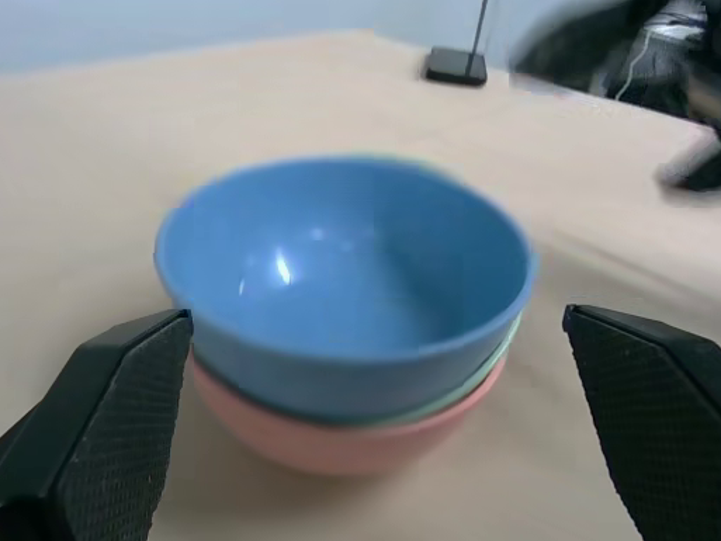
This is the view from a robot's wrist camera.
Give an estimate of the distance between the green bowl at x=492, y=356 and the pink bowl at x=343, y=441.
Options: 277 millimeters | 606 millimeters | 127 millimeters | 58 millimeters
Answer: 58 millimeters
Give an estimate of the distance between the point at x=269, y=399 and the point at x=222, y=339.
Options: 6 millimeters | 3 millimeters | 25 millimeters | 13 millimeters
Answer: 25 millimeters
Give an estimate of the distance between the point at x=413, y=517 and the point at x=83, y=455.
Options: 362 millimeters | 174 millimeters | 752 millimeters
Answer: 174 millimeters
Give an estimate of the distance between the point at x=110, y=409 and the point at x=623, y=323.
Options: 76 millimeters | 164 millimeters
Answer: 76 millimeters
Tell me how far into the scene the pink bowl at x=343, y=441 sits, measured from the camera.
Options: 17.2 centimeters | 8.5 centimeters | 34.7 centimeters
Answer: 17.2 centimeters
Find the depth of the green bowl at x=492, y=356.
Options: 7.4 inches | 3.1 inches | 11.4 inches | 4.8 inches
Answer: 7.4 inches
